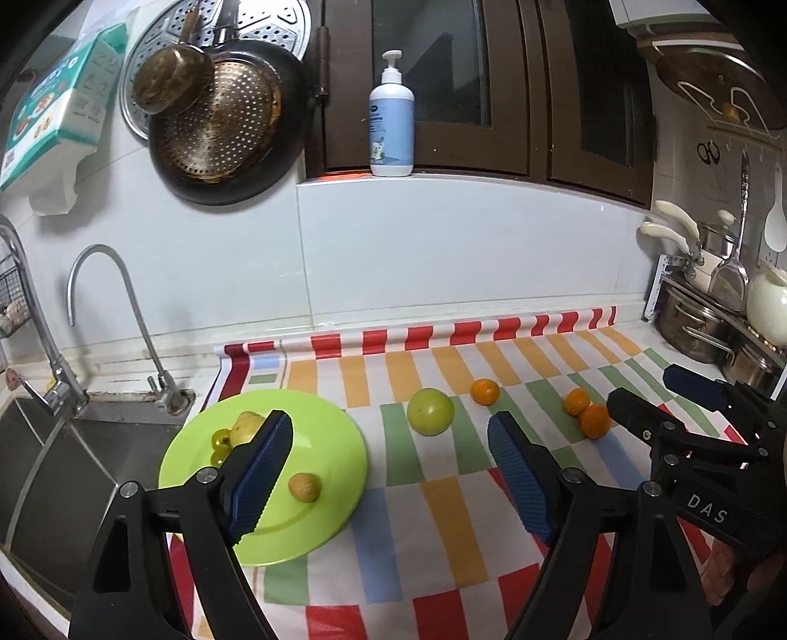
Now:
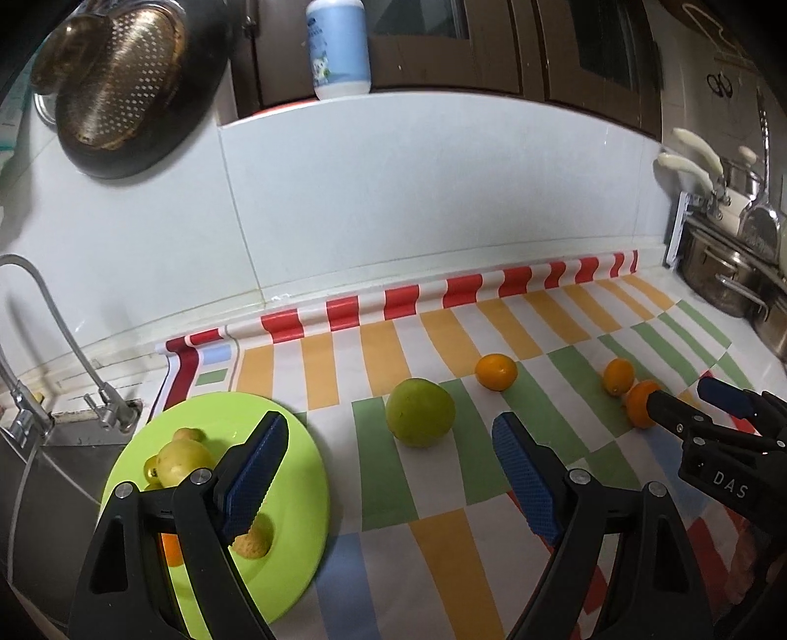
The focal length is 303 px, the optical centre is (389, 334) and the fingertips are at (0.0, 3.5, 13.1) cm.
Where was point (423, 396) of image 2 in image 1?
[432, 401]
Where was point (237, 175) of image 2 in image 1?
[307, 225]
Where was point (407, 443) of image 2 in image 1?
[419, 432]
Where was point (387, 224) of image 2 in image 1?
[416, 278]
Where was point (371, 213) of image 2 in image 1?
[405, 269]
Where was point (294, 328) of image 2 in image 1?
[333, 349]
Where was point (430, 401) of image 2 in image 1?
[437, 406]
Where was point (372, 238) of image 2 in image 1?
[404, 286]
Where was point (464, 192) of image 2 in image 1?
[475, 258]
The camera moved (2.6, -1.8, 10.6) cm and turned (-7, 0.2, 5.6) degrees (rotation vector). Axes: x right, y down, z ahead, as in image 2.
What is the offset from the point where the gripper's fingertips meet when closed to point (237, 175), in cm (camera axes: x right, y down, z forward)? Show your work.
Same point in image 1: (307, 225)
Lens distortion: too large to triangulate
Estimated depth ≈ 23.9 cm
Right of the camera ≈ -14.9 cm
Down from the camera ≈ -15.6 cm
Offset = (right, down, depth) - fingertips = (-14.9, -15.6, 23.9) - (0.0, 3.5, 13.1) = (-14.9, -19.1, 10.8) cm
If I closed now, would that point be between the fingertips? no
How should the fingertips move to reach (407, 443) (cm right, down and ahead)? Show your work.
Same point in image 1: (419, 432)
Lens distortion: small
Without the rotation = (419, 432) rotated by (7, -0.2, -5.6) degrees = (424, 389)
Shift in y = 389 - 443 = -54 px
Pixels from centre = 389 - 334 = 55 px
Depth = (focal length · move down - pixels from centre · move ahead) / shift = (303 · (-1.8) - 55 · 10.6) / (-54) = (-545.4 - 583) / (-54) = -1128.4 / (-54) = 20.9 cm
Right of the camera ≈ 1.2 cm
Down from the camera ≈ 7.9 cm
Offset = (right, down, depth) - fingertips = (1.2, 7.9, 20.9) - (0.0, 3.5, 13.1) = (1.2, 4.4, 7.8) cm
If I closed now, would that point be between the fingertips? no
